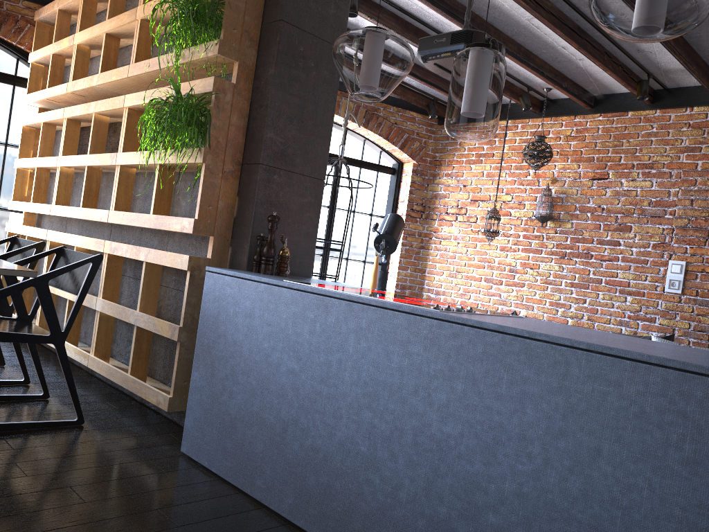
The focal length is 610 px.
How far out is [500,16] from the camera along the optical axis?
4.13 metres

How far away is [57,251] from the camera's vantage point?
321 cm

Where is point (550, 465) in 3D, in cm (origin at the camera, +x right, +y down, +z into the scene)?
(48, 48, 152)

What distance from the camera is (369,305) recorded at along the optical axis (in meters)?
2.01

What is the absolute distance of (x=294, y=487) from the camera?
2168 mm

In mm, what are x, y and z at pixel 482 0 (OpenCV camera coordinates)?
(822, -1725, 3931)

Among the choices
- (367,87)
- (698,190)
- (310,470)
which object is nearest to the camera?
(310,470)

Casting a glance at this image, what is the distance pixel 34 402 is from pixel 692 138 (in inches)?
197

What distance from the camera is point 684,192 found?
491 cm

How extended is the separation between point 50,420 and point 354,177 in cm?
4203

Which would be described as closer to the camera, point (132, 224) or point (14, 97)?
point (132, 224)

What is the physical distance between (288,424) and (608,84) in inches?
170

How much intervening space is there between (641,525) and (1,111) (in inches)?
1700

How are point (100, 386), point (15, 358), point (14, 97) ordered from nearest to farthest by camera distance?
1. point (100, 386)
2. point (15, 358)
3. point (14, 97)

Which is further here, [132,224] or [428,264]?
[428,264]

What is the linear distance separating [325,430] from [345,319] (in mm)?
384

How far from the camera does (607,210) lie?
534 centimetres

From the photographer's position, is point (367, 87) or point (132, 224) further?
point (132, 224)

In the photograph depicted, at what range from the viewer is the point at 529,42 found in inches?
177

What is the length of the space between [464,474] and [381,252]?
12.3ft

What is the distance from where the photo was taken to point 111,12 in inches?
149

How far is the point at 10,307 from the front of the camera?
3371 mm

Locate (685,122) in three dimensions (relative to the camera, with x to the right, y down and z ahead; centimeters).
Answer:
(268, -119, 496)
